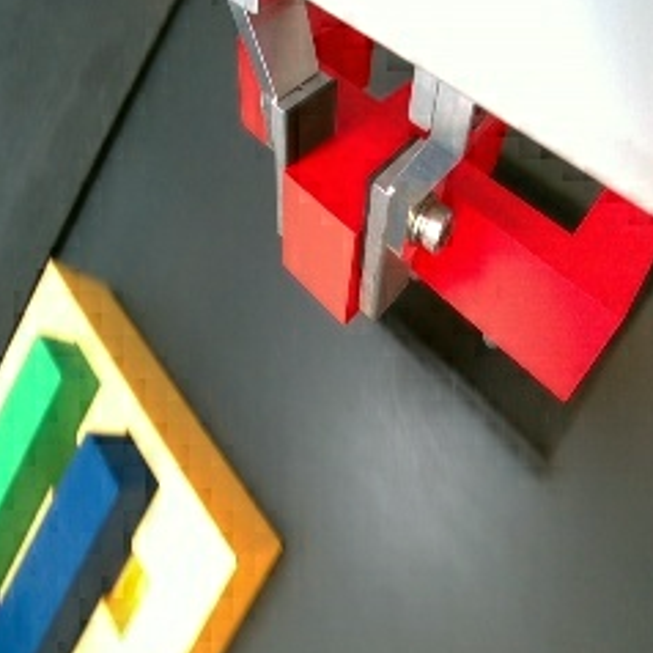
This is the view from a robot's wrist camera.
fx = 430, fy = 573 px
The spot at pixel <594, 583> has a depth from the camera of 20.1 centimetres.
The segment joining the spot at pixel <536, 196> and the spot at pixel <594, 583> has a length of 14.9 centimetres.
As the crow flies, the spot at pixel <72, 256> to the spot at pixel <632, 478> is 43.5 centimetres.
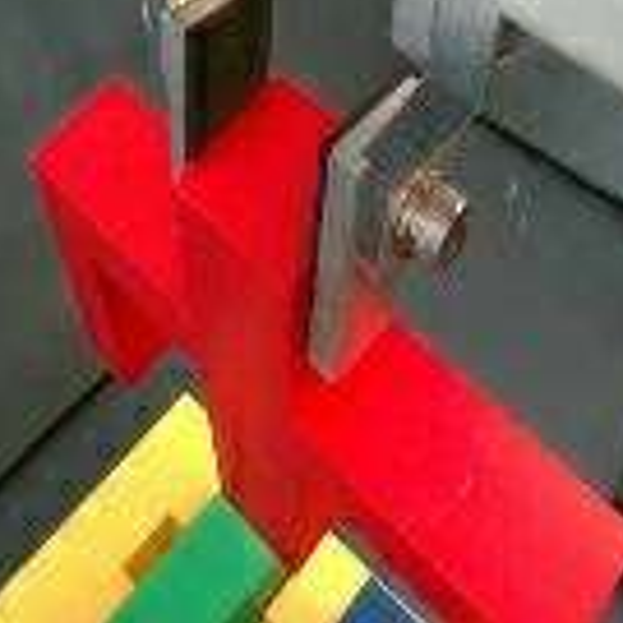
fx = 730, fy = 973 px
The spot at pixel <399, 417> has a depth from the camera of 15.5 centimetres.
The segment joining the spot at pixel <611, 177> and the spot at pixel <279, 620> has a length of 40.4 centimetres.
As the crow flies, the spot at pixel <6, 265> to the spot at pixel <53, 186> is 25.7 centimetres.
